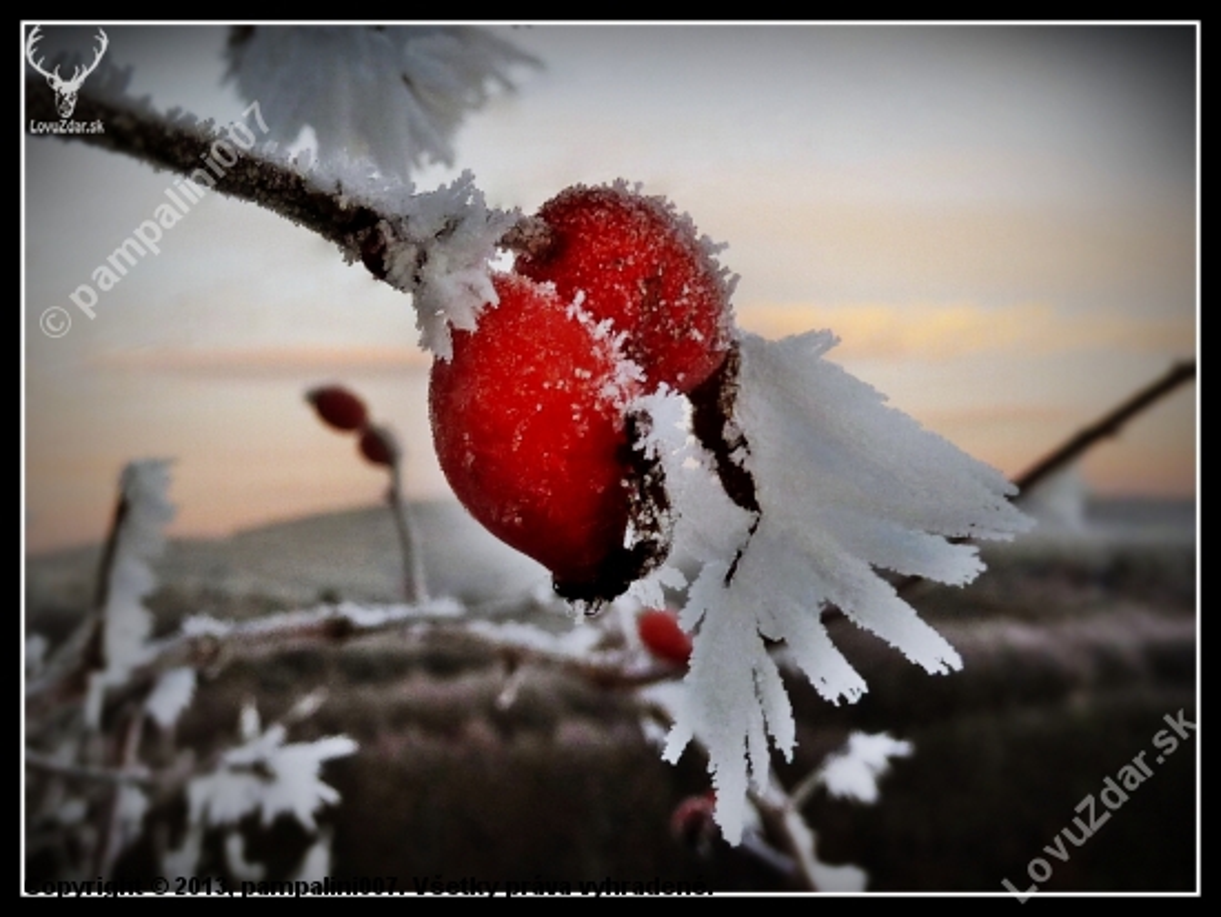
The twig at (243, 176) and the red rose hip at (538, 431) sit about 0.9 inches from each other.
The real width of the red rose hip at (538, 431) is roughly 0.4 inches.
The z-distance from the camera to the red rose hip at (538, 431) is 3.4 inches.
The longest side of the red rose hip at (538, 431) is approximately 0.8 inches.
